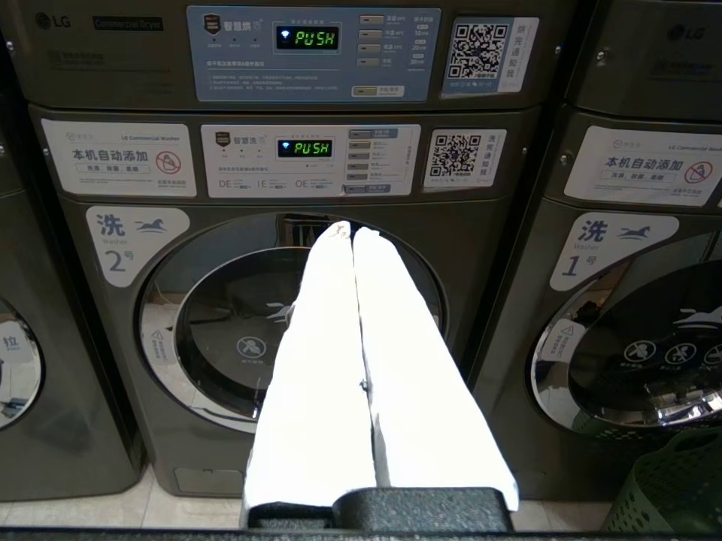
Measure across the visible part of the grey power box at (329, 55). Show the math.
Physical span ~ 64.8 cm
Edges: (12, 55), (556, 55)
Span in pixels = 556 - 12 = 544 px
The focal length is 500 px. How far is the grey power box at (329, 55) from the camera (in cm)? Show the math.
Depth = focal length * physical span / span in pixels = 500 * 64.8 / 544 = 59.6 cm
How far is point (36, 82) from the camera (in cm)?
58.1
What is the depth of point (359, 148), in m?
0.646
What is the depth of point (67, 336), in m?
0.893
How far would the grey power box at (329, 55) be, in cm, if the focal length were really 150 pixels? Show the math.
Depth = focal length * physical span / span in pixels = 150 * 64.8 / 544 = 17.9 cm
